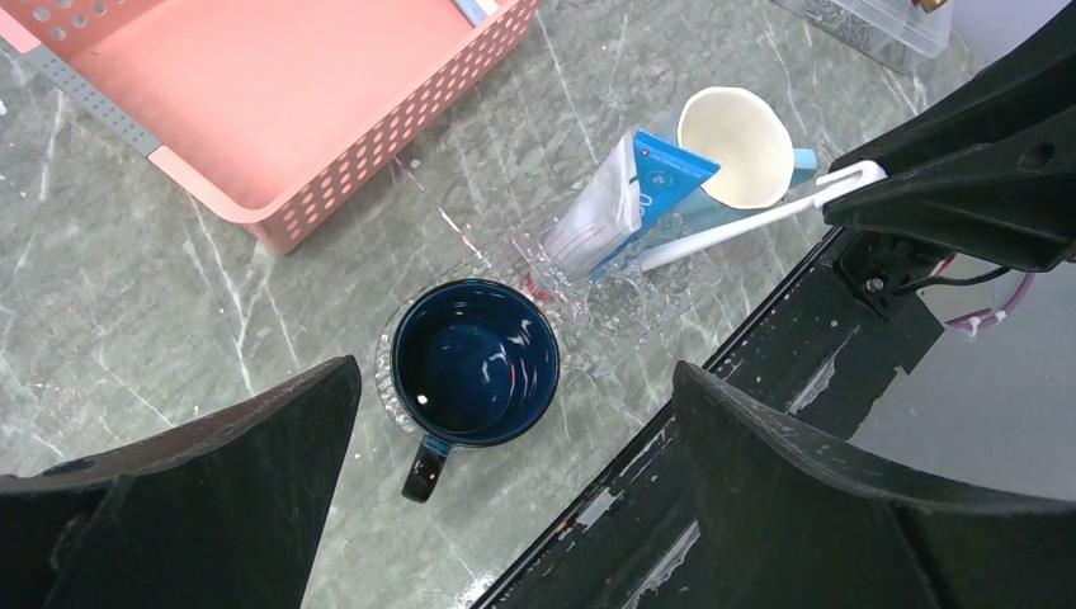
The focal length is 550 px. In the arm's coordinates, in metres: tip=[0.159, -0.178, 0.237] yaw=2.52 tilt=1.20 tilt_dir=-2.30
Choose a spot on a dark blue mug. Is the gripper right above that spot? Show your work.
Dark blue mug: at (476, 358)
Going straight down, the gripper lands at: (439, 431)
Offset right in the picture ≈ 0.021 m
Offset up in the picture ≈ 0.048 m
Picture right, in the arm's axes = (cos(yaw), sin(yaw)) = (cos(2.52), sin(2.52)) = (-0.813, 0.582)
Picture up, in the arm's axes = (-sin(yaw), cos(yaw)) = (-0.582, -0.813)
Move = offset right × picture right + offset up × picture up = 0.021 × (-0.813, 0.582) + 0.048 × (-0.582, -0.813) = (-0.045, -0.027) m
Goal = tip + move = (0.159, -0.178) + (-0.045, -0.027) = (0.114, -0.205) m
Length of the move = √((-0.045)² + (-0.027)²) = 0.052 m
Lined up (within 0.02 m)? 0.052 ≥ 0.02, so no
